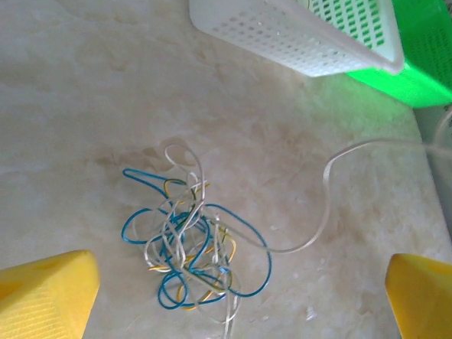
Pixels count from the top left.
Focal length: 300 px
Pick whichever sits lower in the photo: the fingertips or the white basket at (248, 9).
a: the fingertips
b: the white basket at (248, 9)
a
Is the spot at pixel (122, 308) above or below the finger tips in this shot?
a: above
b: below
b
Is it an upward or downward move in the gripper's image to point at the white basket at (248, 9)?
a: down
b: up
b
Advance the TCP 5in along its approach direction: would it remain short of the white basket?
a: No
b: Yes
b
